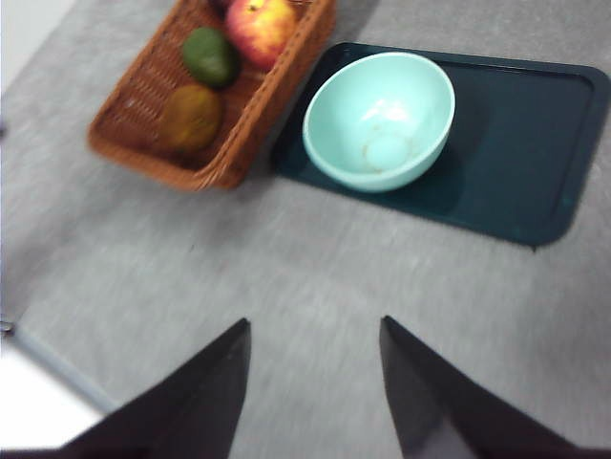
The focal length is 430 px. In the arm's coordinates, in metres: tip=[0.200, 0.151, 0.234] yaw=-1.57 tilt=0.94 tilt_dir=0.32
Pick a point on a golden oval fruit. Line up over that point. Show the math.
Golden oval fruit: at (189, 117)
Spot straight below the gripper: (433, 410)
Error right in the image ≈ -0.200 m
Error up in the image ≈ 0.277 m
Image right, in the arm's axes = (cos(yaw), sin(yaw)) = (cos(-1.57), sin(-1.57)) = (0.001, -1.000)
Image up, in the arm's axes = (-sin(yaw), cos(yaw)) = (1.000, 0.001)
Move = error right × image right + error up × image up = -0.200 × (0.001, -1.000) + 0.277 × (1.000, 0.001) = (0.277, 0.200) m
Goal = tip + move = (0.200, 0.151) + (0.277, 0.200) = (0.477, 0.351) m
Length of the move = √(0.277² + 0.200²) = 0.342 m
Already lined up (within 0.02 m)? 0.342 ≥ 0.02, so no
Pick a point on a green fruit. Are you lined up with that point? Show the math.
Green fruit: at (211, 56)
Spot straight below the gripper: (433, 410)
Error right in the image ≈ -0.174 m
Error up in the image ≈ 0.340 m
Image right, in the arm's axes = (cos(yaw), sin(yaw)) = (cos(-1.57), sin(-1.57)) = (0.001, -1.000)
Image up, in the arm's axes = (-sin(yaw), cos(yaw)) = (1.000, 0.001)
Move = error right × image right + error up × image up = -0.174 × (0.001, -1.000) + 0.340 × (1.000, 0.001) = (0.340, 0.174) m
Goal = tip + move = (0.200, 0.151) + (0.340, 0.174) = (0.540, 0.325) m
Length of the move = √(0.340² + 0.174²) = 0.382 m
Lined up (within 0.02 m)? 0.382 ≥ 0.02, so no
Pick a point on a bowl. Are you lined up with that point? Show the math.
Bowl: at (379, 119)
Spot straight below the gripper: (433, 410)
Error right in the image ≈ -0.014 m
Error up in the image ≈ 0.245 m
Image right, in the arm's axes = (cos(yaw), sin(yaw)) = (cos(-1.57), sin(-1.57)) = (0.001, -1.000)
Image up, in the arm's axes = (-sin(yaw), cos(yaw)) = (1.000, 0.001)
Move = error right × image right + error up × image up = -0.014 × (0.001, -1.000) + 0.245 × (1.000, 0.001) = (0.245, 0.014) m
Goal = tip + move = (0.200, 0.151) + (0.245, 0.014) = (0.445, 0.165) m
Length of the move = √(0.245² + 0.014²) = 0.245 m
Lined up (within 0.02 m)? 0.245 ≥ 0.02, so no
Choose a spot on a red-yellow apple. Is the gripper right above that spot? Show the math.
Red-yellow apple: at (259, 25)
Spot straight below the gripper: (433, 410)
Error right in the image ≈ -0.109 m
Error up in the image ≈ 0.339 m
Image right, in the arm's axes = (cos(yaw), sin(yaw)) = (cos(-1.57), sin(-1.57)) = (0.001, -1.000)
Image up, in the arm's axes = (-sin(yaw), cos(yaw)) = (1.000, 0.001)
Move = error right × image right + error up × image up = -0.109 × (0.001, -1.000) + 0.339 × (1.000, 0.001) = (0.339, 0.109) m
Goal = tip + move = (0.200, 0.151) + (0.339, 0.109) = (0.539, 0.260) m
Length of the move = √(0.339² + 0.109²) = 0.356 m
Lined up (within 0.02 m)? 0.356 ≥ 0.02, so no
